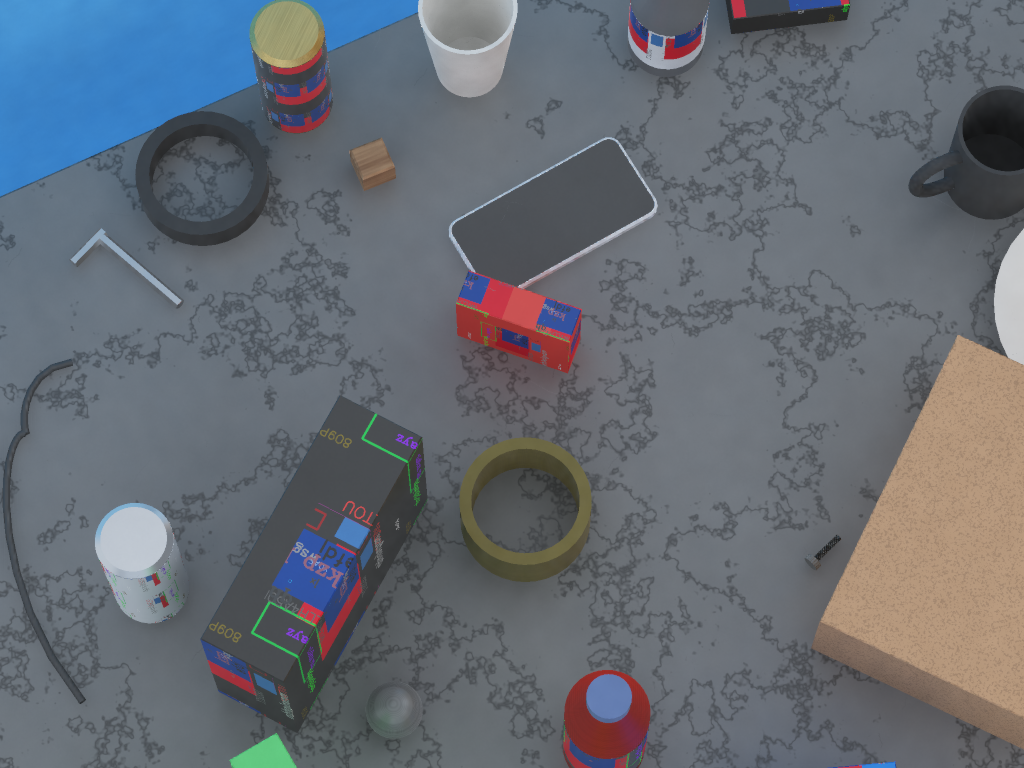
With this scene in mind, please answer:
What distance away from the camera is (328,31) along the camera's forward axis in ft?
10.114

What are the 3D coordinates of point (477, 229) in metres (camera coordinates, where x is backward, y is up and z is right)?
(-2.668, 0.112, -0.025)

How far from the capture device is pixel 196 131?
2689 millimetres

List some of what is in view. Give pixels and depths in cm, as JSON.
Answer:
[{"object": "can", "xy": [142, 562], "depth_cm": 246.3}]

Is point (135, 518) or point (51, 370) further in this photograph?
point (51, 370)

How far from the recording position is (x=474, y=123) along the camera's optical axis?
2.701 metres

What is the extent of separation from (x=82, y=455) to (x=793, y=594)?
51.7cm

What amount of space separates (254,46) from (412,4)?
1.803 ft

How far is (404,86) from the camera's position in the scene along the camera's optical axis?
2710mm

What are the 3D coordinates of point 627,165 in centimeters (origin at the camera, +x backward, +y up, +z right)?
(-268.2, 16.0, 8.5)

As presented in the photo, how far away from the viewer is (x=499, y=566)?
2570mm

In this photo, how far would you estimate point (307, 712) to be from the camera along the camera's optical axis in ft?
8.403

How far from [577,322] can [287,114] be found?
27.0 centimetres

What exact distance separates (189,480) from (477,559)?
0.215 meters

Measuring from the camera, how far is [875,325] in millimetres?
2654

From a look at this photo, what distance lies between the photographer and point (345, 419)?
2467 mm
